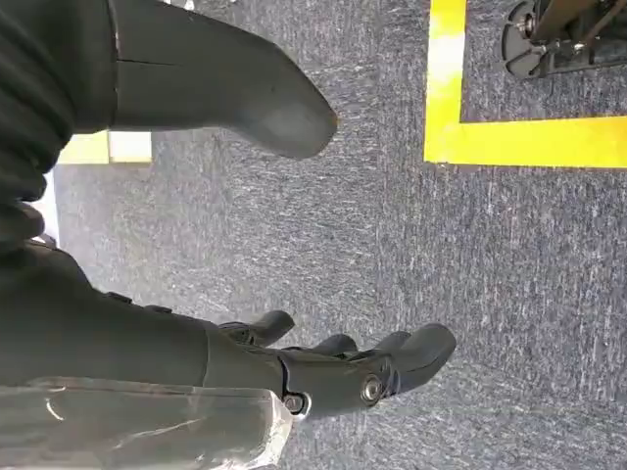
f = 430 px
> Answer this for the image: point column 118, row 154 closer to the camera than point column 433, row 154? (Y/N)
N
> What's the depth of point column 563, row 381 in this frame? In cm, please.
58.6 cm
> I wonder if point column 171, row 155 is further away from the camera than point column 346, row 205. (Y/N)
Y
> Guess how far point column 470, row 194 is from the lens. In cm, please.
65.5 cm
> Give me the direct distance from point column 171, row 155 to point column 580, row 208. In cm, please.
118.6 cm
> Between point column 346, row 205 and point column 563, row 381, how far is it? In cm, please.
48.2 cm
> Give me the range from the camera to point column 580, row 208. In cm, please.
54.1 cm
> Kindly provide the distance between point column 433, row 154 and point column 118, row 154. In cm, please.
128.8 cm
